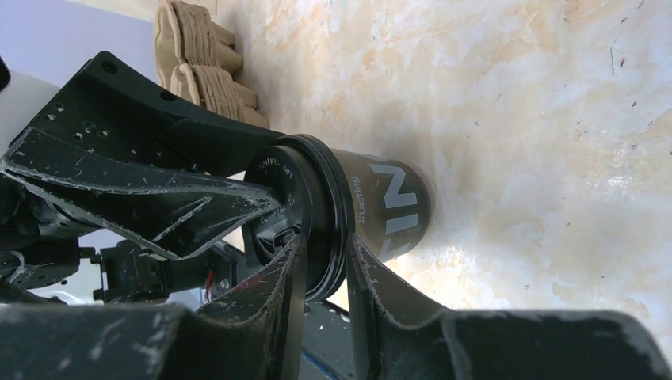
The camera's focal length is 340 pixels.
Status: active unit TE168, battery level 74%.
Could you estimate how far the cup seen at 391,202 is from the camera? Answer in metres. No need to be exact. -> 0.19 m
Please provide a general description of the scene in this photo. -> A cup with a black lid lies on its side on a pale, marbled surface, with a black mechanical gripper reaching toward it from the left. Tan objects wrapped with cord are visible near the upper left. Dark gripper fingers also extend into view from the bottom edge.
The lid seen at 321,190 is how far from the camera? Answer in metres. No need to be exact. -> 0.16 m
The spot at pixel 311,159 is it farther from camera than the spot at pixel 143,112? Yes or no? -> no
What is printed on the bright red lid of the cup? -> The lid of the cup is black, not bright red.
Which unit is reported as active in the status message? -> Unit TE168.
